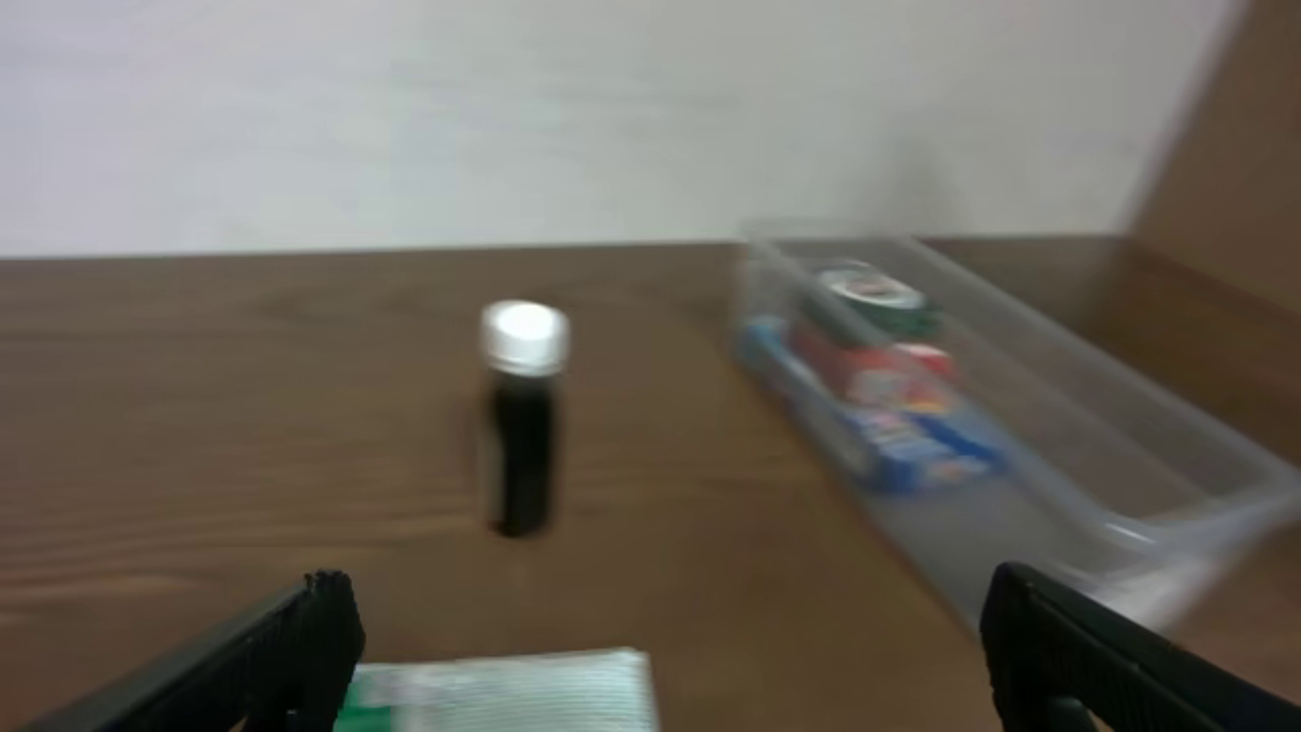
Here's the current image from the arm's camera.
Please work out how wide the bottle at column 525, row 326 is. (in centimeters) About 3.2 cm.
